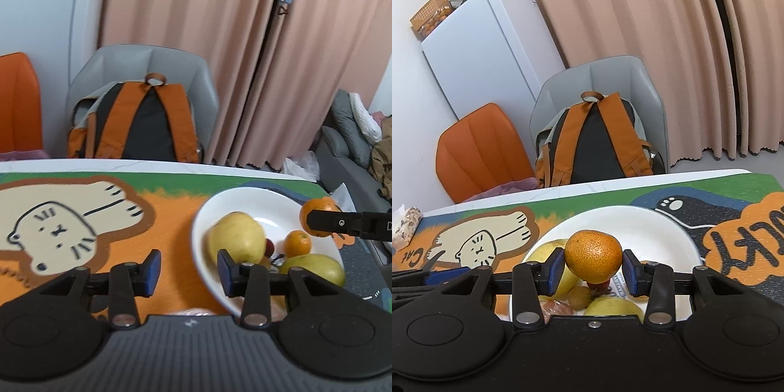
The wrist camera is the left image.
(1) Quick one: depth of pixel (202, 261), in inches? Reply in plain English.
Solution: Measured from the camera, pixel (202, 261) is 8.4 inches away.
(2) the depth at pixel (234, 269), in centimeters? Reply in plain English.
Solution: Pixel (234, 269) has a depth from the camera of 11.1 centimeters.
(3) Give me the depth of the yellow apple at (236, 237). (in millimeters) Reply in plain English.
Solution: The yellow apple at (236, 237) sits 209 millimeters from the camera.
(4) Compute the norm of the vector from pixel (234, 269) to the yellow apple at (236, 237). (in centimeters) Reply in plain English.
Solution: The straight-line distance between pixel (234, 269) and the yellow apple at (236, 237) is 10.1 centimeters.
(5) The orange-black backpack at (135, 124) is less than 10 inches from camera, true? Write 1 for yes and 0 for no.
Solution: 0
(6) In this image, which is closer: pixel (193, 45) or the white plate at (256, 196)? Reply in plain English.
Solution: Of the white plate at (256, 196) and pixel (193, 45), the one nearer the lens is the white plate at (256, 196).
